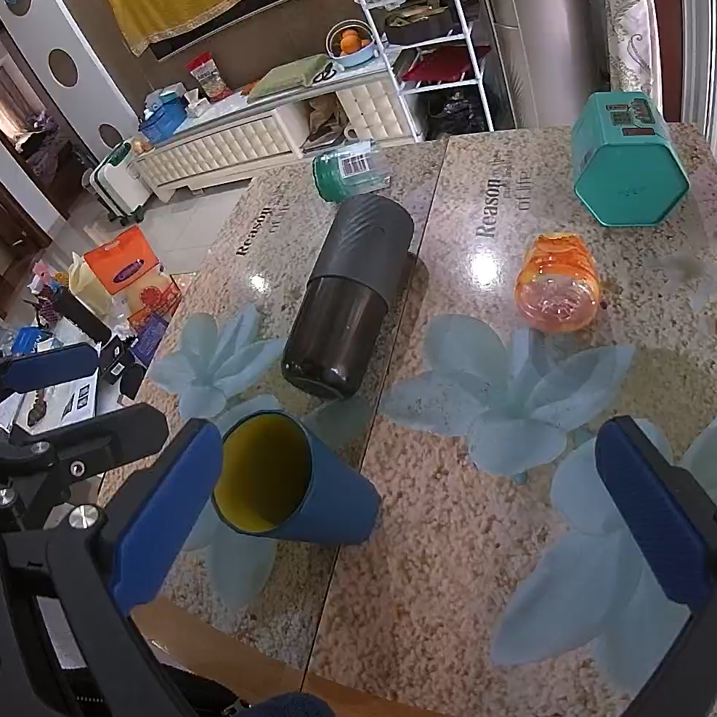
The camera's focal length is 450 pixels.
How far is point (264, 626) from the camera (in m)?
0.27
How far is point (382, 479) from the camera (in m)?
0.32
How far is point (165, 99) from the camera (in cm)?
208.7
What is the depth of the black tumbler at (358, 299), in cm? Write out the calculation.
Actual size ≈ 7.2 cm
Edges: (308, 279), (386, 311)
Size in the image = √((386 − 308)² + (311 − 279)²) = 84 px
Depth = focal length × actual size / size in the image = 450 × 7.2 / 84 = 38.6 cm
